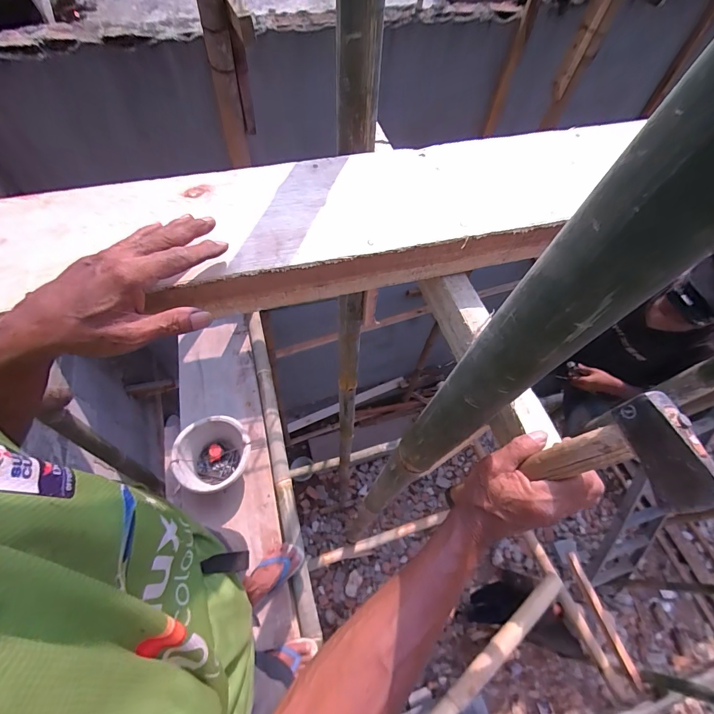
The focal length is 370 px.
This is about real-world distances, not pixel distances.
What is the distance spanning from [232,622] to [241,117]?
1302 millimetres

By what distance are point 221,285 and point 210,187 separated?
12.6 cm

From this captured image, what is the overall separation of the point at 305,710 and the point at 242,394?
1342 millimetres

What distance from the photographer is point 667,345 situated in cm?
109.8

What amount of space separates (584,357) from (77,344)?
136.4 cm

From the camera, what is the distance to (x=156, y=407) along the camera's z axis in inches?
95.44

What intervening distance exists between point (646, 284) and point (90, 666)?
0.34 metres

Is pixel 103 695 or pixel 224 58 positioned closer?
pixel 103 695

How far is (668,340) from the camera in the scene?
1.08 m

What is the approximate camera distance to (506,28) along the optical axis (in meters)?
1.50

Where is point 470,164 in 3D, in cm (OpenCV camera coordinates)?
(15.0, -25.4, 48.5)

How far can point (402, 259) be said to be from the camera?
389 millimetres

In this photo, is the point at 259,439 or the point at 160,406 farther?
the point at 160,406

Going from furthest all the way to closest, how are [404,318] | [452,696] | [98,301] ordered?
[404,318] > [452,696] > [98,301]

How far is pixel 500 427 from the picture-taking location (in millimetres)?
401

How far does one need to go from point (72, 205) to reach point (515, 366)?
43.9cm

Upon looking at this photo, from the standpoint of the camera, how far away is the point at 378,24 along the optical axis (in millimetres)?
381

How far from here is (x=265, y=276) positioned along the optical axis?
351 mm

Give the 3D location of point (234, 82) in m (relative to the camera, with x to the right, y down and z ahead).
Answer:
(-0.349, -0.781, 1.042)

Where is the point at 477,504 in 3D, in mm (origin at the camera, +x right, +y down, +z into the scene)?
(115, 140, 349)

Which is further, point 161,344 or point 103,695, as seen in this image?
point 161,344

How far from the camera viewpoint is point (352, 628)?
328 mm

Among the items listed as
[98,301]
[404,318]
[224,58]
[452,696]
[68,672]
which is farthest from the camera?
[404,318]
